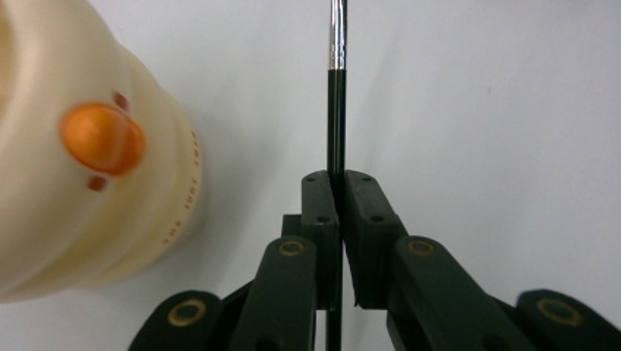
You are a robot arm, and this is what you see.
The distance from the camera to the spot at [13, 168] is 67 millimeters.
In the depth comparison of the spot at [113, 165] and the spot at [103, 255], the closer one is the spot at [113, 165].
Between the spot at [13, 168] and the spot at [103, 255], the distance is 45 millimeters.
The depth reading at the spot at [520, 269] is 156 millimeters.
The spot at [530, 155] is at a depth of 170 millimeters.
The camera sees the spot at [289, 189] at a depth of 164 millimeters.
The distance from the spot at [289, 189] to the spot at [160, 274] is 75 millimeters.
